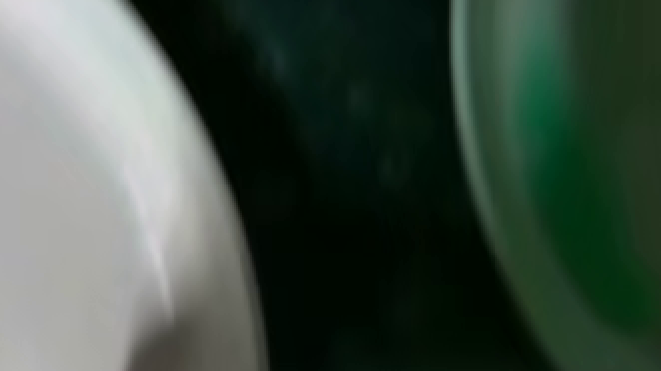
[request] Compute the norm of the vector from pixel (12, 366) to pixel (422, 130). [inches] Use a full sentence.
[reply] Going straight from pixel (12, 366) to pixel (422, 130) covers 3.3 in.
[request] What is the depth value of pixel (574, 208)? [inches] Use a full sentence.
[reply] The depth at pixel (574, 208) is 4.4 in.
[request] How far back from the lens is pixel (476, 226)? [inches] Use a full sentence.
[reply] Pixel (476, 226) appears at a camera distance of 4.2 in.
[request] does pixel (588, 4) sit further than 6 in away from the lens
Reply YES or NO.
[reply] NO
[request] I'm wondering how far pixel (380, 48) is from pixel (496, 108). [inches] Use a full sentence.
[reply] Pixel (496, 108) and pixel (380, 48) sit about 0.8 in from each other.
[request] How far does the camera sit from pixel (12, 366)? [inches] Use a full sentence.
[reply] In this image, the depth of pixel (12, 366) is roughly 4.3 in.
[request] Along the viewing direction, how far away is pixel (496, 108)? [inches] Use a full sentence.
[reply] Measured from the camera, pixel (496, 108) is 4.2 in away.
[request] For the log: distance between pixel (574, 208) and pixel (588, 4)? [inches] Use a full sentence.
[reply] Pixel (574, 208) and pixel (588, 4) sit about 1.3 in from each other.
